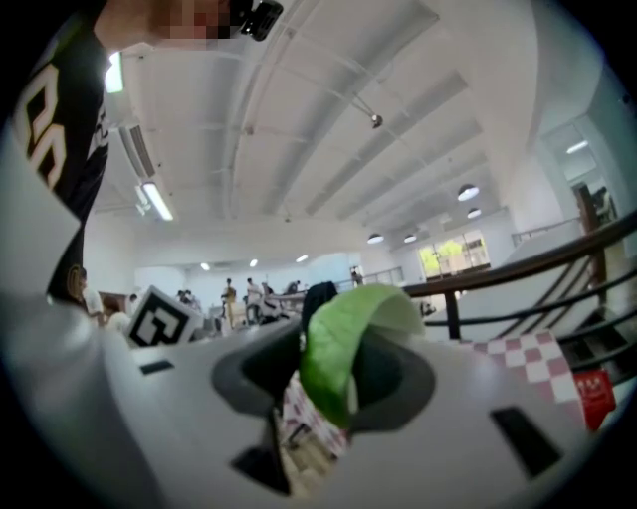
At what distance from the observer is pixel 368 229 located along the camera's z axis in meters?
6.034

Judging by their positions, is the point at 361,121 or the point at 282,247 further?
the point at 282,247

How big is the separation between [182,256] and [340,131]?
4979mm

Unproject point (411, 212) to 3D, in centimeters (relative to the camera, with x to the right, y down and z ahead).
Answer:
(367.7, -158.3, 549.9)

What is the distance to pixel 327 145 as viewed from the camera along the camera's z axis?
267.5 centimetres

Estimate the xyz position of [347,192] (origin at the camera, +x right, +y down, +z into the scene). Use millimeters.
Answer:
(778, -1741, 4244)

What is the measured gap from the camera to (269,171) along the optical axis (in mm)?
2939

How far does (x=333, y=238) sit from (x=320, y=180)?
86.92 inches

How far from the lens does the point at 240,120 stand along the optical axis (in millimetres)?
1574

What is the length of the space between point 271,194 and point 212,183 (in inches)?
57.36

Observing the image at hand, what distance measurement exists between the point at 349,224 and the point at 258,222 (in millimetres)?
3319

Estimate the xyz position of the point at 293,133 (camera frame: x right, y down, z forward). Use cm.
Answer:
(-50.9, -209.3, 224.7)

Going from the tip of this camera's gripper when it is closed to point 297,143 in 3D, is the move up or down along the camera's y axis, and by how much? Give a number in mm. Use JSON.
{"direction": "up", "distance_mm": 2103}

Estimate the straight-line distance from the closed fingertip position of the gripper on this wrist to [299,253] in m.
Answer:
4.686

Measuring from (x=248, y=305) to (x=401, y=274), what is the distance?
6726mm

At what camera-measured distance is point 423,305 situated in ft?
17.868

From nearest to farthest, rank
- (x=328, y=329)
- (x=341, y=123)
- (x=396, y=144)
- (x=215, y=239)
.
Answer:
(x=328, y=329) < (x=341, y=123) < (x=396, y=144) < (x=215, y=239)

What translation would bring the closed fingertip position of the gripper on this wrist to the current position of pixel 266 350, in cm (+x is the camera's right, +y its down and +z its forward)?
(-2.2, -0.1, -4.0)

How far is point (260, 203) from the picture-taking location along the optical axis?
3.863 meters

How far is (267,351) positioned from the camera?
2.66 inches

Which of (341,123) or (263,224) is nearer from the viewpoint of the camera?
(341,123)

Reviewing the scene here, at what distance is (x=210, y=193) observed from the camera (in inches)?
115.75

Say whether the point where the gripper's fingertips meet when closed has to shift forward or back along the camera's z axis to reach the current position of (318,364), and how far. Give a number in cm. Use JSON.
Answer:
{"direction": "back", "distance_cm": 2.4}

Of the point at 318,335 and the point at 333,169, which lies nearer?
the point at 318,335

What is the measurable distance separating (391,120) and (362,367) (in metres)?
3.646

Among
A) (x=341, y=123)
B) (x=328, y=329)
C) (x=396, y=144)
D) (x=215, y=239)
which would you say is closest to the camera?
(x=328, y=329)

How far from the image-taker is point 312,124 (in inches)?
84.90
